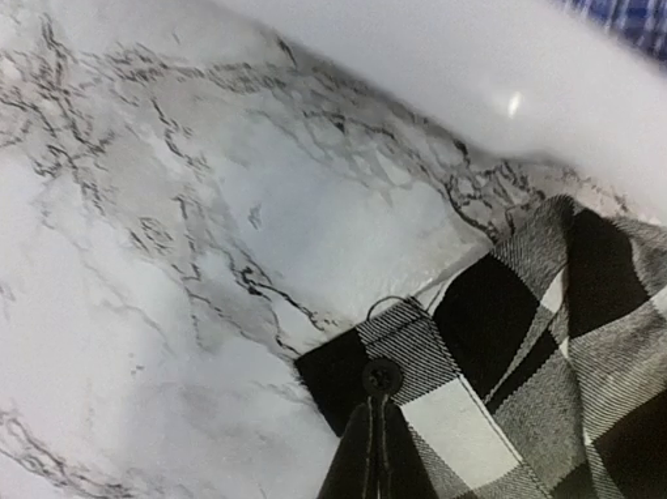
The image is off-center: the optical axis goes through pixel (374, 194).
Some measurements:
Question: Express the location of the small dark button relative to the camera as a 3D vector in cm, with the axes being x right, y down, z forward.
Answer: (0.2, 5.4, 12.5)

